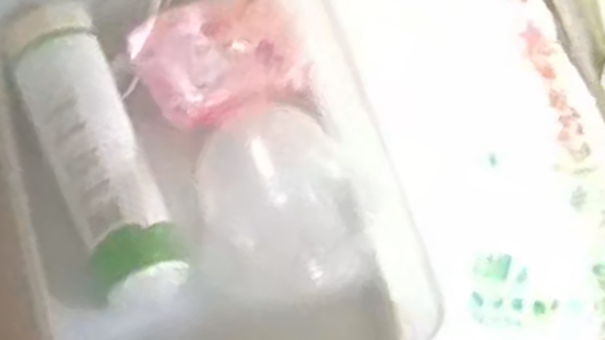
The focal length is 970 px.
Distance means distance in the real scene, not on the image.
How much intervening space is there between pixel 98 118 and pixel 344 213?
0.201m

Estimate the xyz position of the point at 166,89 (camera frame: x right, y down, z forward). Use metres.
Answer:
(-0.107, -0.063, 0.750)

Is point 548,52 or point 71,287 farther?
point 548,52

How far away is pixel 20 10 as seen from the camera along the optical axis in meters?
0.744

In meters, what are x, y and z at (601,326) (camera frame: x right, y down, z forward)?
(0.213, 0.113, 0.725)

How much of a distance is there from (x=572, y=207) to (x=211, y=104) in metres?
0.285

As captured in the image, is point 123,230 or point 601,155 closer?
point 123,230

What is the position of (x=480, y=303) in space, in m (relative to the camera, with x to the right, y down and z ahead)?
(0.127, 0.097, 0.720)

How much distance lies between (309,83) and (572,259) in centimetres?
23.6

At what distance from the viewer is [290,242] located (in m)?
0.721

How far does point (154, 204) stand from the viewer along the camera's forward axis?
0.697 m

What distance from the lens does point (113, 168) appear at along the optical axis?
685 mm

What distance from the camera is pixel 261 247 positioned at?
0.714 m

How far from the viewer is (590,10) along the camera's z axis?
0.869 meters

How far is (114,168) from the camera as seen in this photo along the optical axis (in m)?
0.686

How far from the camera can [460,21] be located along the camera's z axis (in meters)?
0.819

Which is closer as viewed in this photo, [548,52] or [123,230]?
[123,230]

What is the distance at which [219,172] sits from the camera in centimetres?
70.6

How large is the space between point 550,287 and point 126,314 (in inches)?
12.08

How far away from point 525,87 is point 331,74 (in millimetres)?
160

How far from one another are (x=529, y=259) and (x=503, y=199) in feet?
0.167
